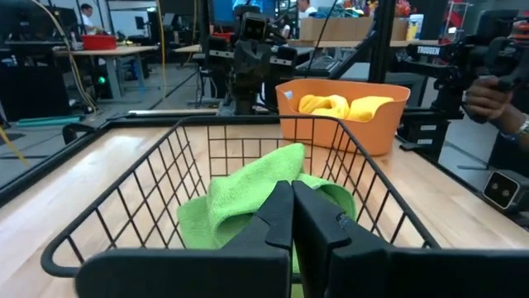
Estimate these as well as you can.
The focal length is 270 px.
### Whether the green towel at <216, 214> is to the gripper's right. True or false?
False.

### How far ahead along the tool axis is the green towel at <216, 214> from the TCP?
The green towel at <216, 214>: 10.3 centimetres.

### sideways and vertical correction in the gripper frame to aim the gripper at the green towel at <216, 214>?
It's 5.4 centimetres left and 7.5 centimetres down in the gripper's frame.

